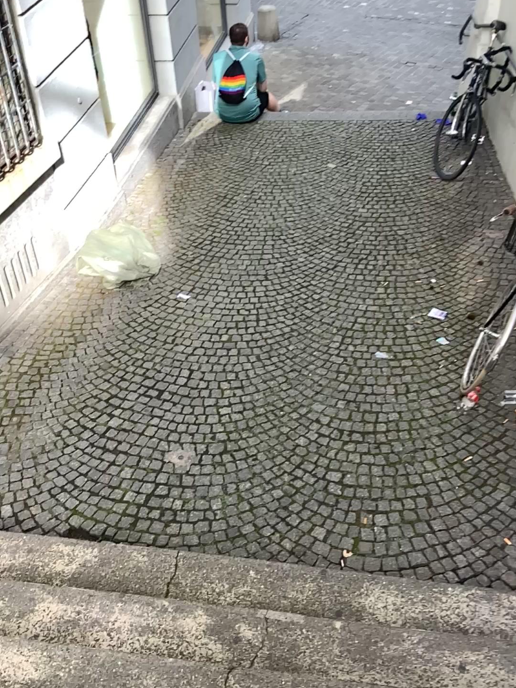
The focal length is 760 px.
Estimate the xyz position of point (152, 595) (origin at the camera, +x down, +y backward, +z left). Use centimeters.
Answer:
(90, -275, 38)

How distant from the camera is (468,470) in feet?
11.6

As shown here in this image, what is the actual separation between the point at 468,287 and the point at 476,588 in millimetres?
2331

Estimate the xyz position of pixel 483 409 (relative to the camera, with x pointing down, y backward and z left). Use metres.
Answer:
(0.33, -3.86, -1.14)

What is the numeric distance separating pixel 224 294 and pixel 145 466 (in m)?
1.55

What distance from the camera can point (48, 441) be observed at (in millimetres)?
3789

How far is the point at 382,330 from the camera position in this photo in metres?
4.51

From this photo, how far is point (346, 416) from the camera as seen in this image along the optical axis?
390cm

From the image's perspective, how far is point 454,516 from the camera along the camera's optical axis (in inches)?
131

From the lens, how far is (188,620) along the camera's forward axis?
102 inches

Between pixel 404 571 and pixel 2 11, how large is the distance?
3448mm

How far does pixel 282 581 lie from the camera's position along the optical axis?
290cm

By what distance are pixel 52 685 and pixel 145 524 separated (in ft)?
3.69

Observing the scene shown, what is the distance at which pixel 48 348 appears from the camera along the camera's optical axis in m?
4.41

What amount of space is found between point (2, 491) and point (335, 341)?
2002mm

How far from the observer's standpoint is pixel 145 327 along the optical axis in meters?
4.60

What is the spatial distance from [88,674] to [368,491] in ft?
5.21

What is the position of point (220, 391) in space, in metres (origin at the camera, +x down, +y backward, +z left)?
(0.25, -4.10, 0.20)
